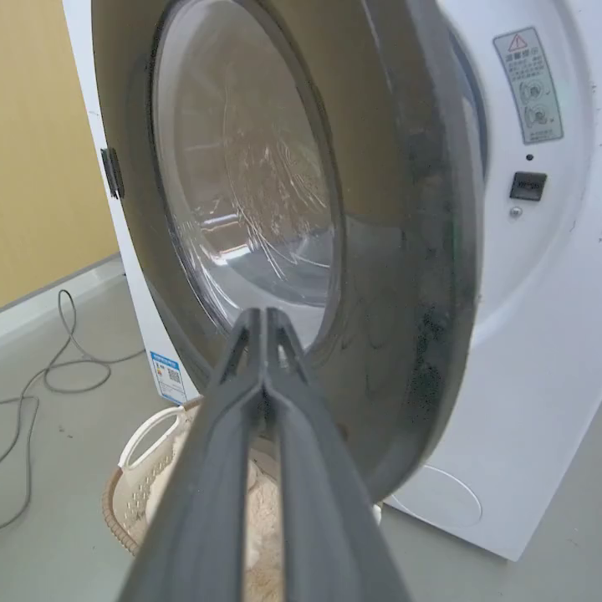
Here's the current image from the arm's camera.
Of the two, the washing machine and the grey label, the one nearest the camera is the washing machine.
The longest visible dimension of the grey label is 8cm.
